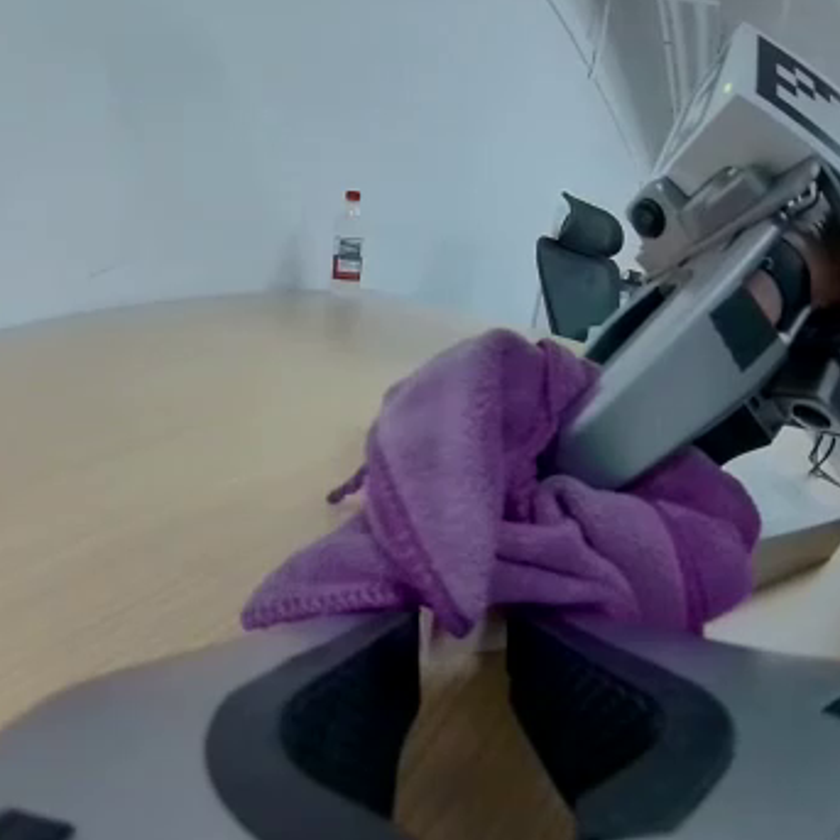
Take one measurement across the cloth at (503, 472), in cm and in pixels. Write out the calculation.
True size ≈ 6.7 cm
Edges: (499, 605), (509, 333)
Apparent size = sqrt((509 - 499)^2 + (605 - 333)^2) = 272 px
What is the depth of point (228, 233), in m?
0.646
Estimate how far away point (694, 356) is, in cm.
8.7
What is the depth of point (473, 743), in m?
0.090
